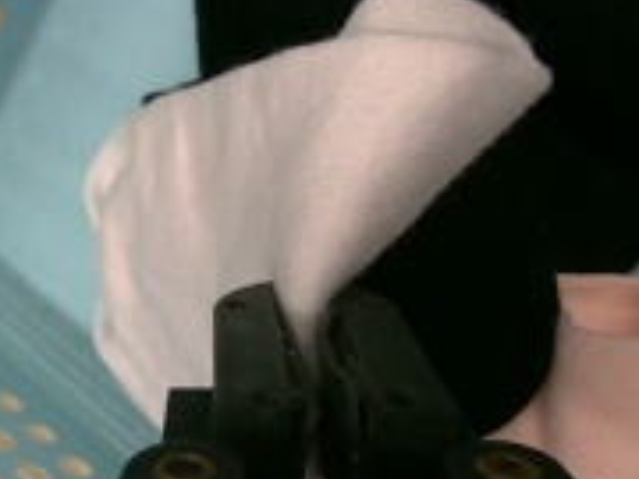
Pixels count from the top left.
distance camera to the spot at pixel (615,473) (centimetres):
14.5
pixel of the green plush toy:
not visible
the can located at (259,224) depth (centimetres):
not in the image
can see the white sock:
Y
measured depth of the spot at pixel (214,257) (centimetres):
16.5
